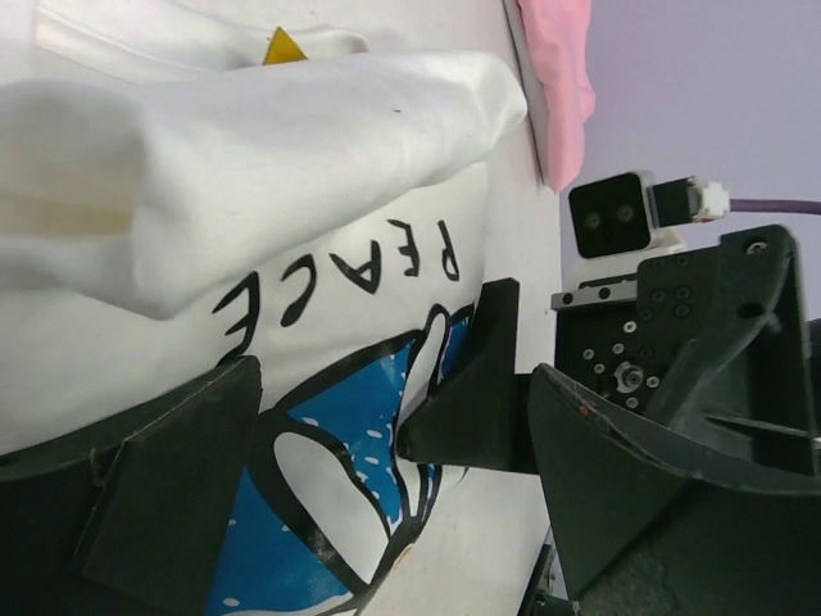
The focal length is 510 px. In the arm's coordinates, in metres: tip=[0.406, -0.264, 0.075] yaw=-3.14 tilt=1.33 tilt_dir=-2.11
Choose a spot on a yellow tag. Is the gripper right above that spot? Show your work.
Yellow tag: at (284, 50)
Where the gripper would land: (316, 370)
Gap right in the picture ~ -0.021 m
Gap up in the picture ~ 0.096 m
Picture right, in the arm's axes = (cos(yaw), sin(yaw)) = (cos(-3.14), sin(-3.14)) = (-1.000, -0.002)
Picture up, in the arm's axes = (-sin(yaw), cos(yaw)) = (0.002, -1.000)
Move = gap right * picture right + gap up * picture up = -0.021 * (-1.000, -0.002) + 0.096 * (0.002, -1.000) = (0.021, -0.096) m
Goal = tip + move = (0.406, -0.264) + (0.021, -0.096) = (0.427, -0.360) m
Distance to move = sqrt(0.021**2 + (-0.096)**2) = 0.098 m
Lined up (within 0.02 m)? 0.098 >= 0.02, so no
